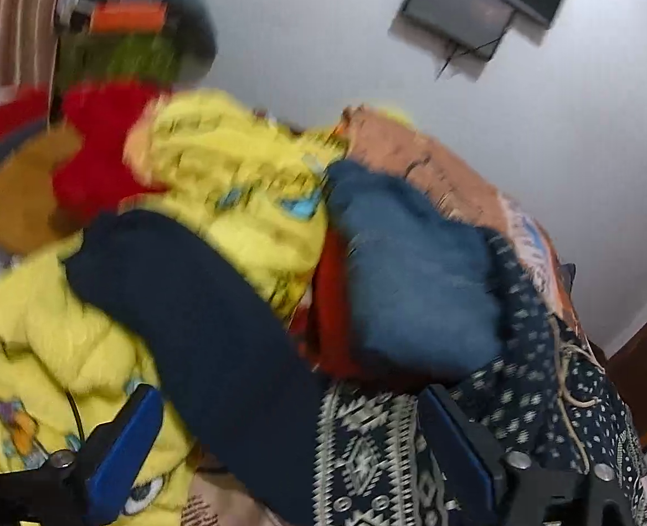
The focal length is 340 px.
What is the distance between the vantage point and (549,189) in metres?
1.368

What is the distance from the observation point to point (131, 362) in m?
0.206

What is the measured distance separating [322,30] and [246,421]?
1463 millimetres

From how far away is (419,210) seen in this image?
42.2 centimetres

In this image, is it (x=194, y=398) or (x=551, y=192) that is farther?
(x=551, y=192)

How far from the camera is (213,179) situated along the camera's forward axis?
1.227ft

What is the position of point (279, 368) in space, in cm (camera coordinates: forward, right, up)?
(26.2, -3.5, -8.5)

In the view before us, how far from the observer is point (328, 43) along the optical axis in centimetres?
122.2

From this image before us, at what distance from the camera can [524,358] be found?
0.890 feet

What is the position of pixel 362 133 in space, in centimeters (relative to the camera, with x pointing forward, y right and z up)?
(56.5, 7.1, 22.7)

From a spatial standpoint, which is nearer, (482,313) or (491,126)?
(482,313)

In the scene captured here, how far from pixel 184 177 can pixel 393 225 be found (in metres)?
0.242

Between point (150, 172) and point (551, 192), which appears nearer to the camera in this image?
point (150, 172)

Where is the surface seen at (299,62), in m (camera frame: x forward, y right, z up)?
(1.289, -0.082, 0.871)

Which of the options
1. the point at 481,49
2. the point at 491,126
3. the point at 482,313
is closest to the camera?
the point at 482,313

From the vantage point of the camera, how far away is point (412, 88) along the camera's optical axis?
4.197 feet

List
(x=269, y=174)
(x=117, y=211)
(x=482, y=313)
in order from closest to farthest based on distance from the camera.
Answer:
(x=117, y=211) → (x=482, y=313) → (x=269, y=174)

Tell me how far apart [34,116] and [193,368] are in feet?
2.752

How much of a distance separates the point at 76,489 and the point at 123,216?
0.861 ft

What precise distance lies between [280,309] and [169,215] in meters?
0.131

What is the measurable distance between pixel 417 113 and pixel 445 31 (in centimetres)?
40.2

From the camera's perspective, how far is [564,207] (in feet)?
4.566

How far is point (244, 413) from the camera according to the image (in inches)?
8.93
